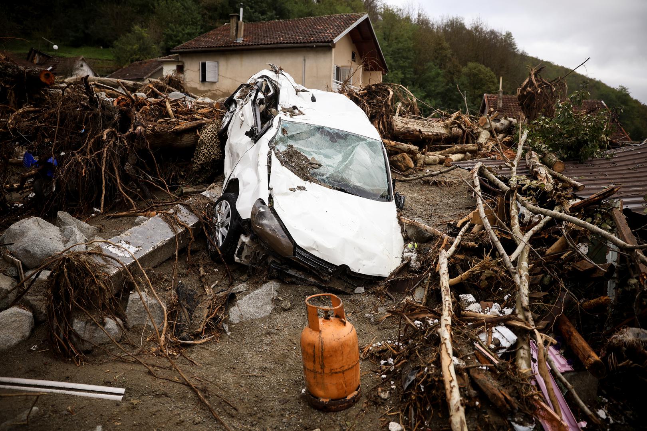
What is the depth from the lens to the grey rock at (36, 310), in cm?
388.9
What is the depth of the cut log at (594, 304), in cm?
344.9
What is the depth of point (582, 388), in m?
3.12
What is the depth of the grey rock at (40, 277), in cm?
432.4
